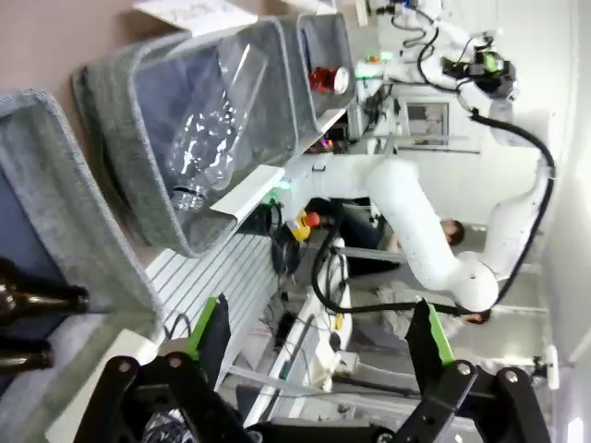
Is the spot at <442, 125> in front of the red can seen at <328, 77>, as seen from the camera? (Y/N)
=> N
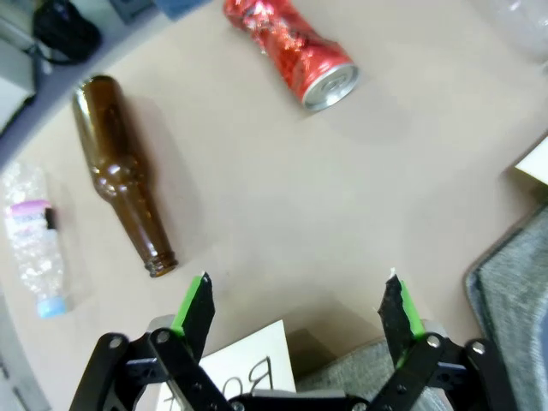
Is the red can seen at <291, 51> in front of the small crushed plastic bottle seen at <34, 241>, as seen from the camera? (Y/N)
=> Y
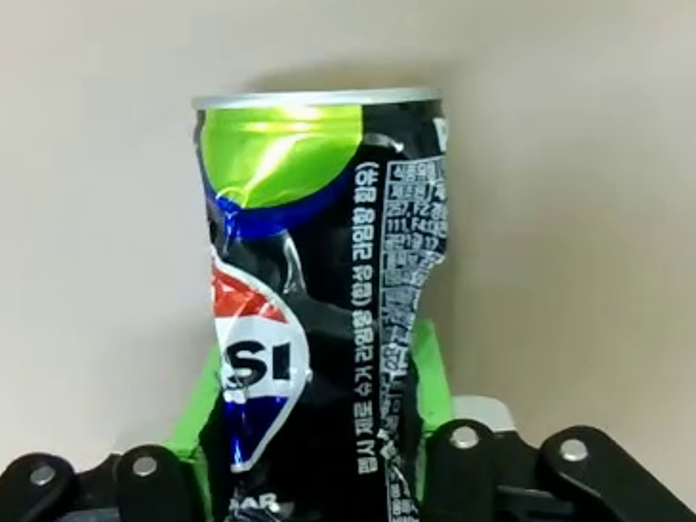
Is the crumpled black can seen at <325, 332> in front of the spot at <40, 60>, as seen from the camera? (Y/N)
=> Y
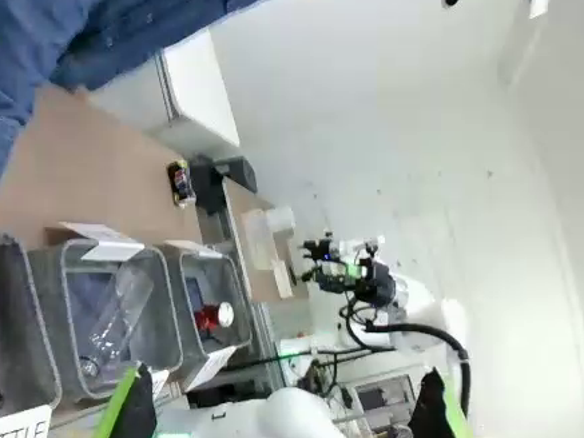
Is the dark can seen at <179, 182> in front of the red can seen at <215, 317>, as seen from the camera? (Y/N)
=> N
